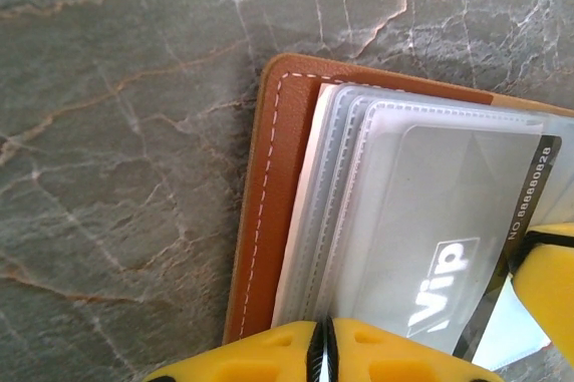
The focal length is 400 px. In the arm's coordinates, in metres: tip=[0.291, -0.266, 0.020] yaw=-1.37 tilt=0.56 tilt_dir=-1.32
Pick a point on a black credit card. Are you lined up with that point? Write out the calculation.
Black credit card: pixel (472, 251)
Going straight down, the gripper lands at: (302, 313)
Gap right in the picture ≈ 0.046 m
Gap up in the picture ≈ 0.009 m
Picture right, in the arm's axes = (cos(yaw), sin(yaw)) = (cos(-1.37), sin(-1.37)) = (0.199, -0.980)
Picture up, in the arm's axes = (-sin(yaw), cos(yaw)) = (0.980, 0.199)
Move = gap right × picture right + gap up × picture up = 0.046 × (0.199, -0.980) + 0.009 × (0.980, 0.199) = (0.018, -0.043) m
Target = tip + move = (0.291, -0.266) + (0.018, -0.043) = (0.309, -0.309) m
Distance to move = √(0.018² + (-0.043)²) = 0.047 m
Lined up (within 0.02 m)? 0.047 ≥ 0.02, so no
